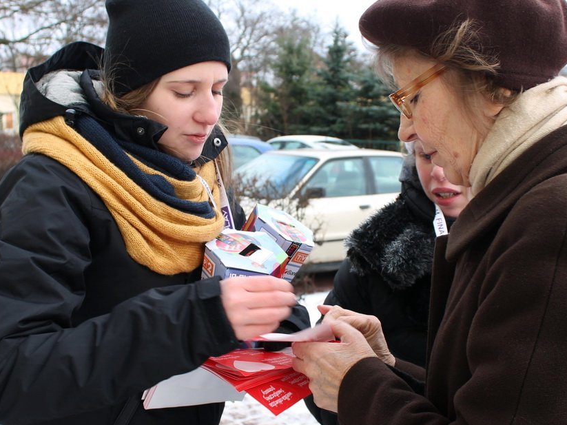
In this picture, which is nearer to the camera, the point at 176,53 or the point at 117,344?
the point at 117,344

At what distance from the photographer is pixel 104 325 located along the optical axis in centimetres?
141

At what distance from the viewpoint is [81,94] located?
175 centimetres

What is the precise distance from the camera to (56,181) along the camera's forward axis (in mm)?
1529

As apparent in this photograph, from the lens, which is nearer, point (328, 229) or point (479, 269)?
point (479, 269)

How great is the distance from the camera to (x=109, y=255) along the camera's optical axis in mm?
1598

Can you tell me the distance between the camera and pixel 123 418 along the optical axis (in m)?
1.65

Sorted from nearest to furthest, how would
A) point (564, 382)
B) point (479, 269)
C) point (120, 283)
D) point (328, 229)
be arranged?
1. point (564, 382)
2. point (479, 269)
3. point (120, 283)
4. point (328, 229)

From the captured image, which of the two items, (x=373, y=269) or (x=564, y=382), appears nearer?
(x=564, y=382)

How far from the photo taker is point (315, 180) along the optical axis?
27.2 feet

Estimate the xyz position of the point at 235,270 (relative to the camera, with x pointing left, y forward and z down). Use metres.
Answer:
(0.11, 1.58, 0.14)

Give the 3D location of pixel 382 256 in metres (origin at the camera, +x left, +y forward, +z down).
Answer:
(-0.36, 2.43, 0.16)

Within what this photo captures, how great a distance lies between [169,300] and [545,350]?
0.76 m

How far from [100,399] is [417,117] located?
35.9 inches

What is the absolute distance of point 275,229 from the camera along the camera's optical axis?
181cm

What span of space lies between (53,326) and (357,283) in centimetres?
133

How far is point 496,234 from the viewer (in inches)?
51.6

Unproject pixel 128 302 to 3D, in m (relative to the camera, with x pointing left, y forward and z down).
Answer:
(0.33, 1.45, 0.19)

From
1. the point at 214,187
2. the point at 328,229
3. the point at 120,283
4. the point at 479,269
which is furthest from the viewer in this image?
the point at 328,229

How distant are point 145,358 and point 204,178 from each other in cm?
77

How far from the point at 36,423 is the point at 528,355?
1.21m

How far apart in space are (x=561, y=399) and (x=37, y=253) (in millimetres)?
1052

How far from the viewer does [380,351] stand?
76.0 inches
